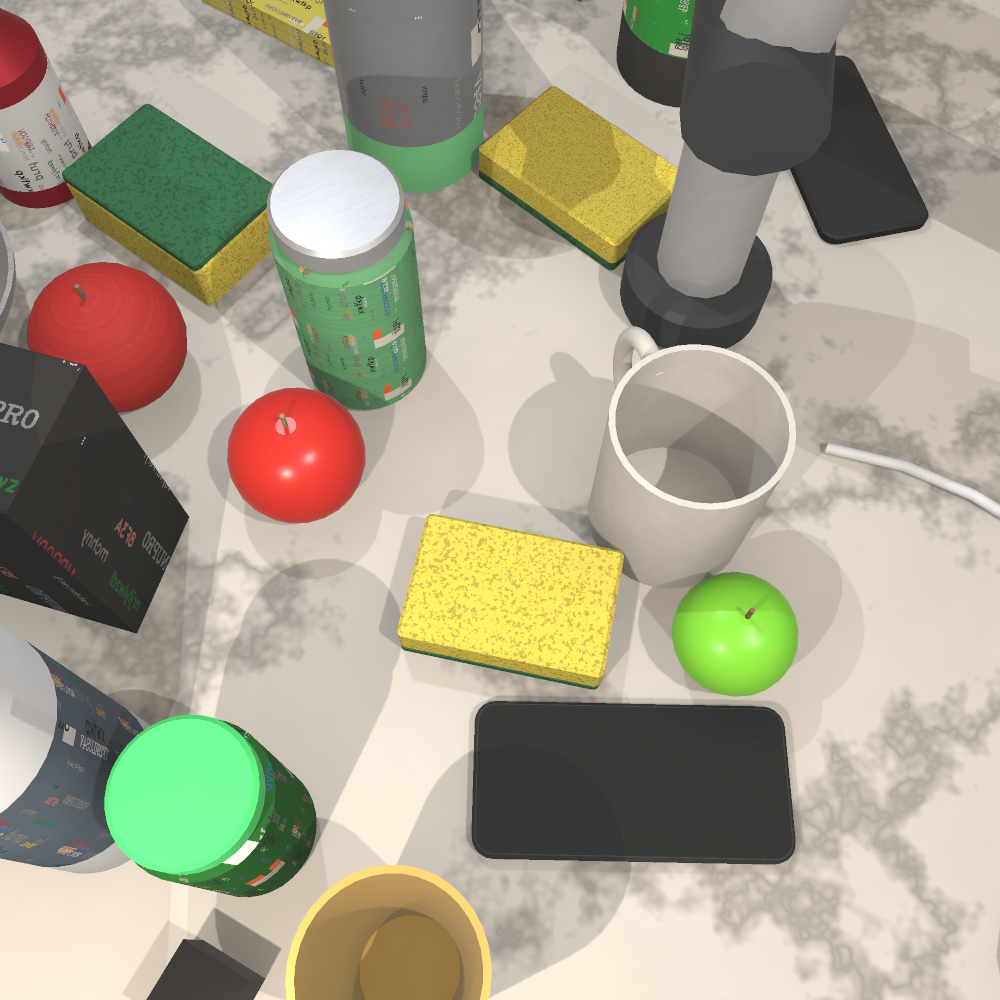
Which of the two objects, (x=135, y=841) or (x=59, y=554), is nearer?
(x=135, y=841)

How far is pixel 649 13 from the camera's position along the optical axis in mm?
624

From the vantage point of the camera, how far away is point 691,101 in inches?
17.07

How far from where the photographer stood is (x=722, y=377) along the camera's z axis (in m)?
0.49

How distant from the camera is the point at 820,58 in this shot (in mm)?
419

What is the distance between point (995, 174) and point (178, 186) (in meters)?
0.51

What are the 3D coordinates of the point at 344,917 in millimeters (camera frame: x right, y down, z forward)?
(-62, 167, 406)

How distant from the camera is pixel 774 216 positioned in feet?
2.10

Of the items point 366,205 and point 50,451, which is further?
point 366,205

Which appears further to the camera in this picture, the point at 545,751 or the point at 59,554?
the point at 545,751

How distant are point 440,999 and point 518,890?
58mm

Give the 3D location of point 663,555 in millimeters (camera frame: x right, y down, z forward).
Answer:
(80, 27, 497)

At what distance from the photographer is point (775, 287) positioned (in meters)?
0.62

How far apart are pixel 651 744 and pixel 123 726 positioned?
24.3cm

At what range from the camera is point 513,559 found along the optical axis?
0.51m

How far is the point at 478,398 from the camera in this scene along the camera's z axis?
0.58 metres

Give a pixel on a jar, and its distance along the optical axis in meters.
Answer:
[350,275], 0.467 meters
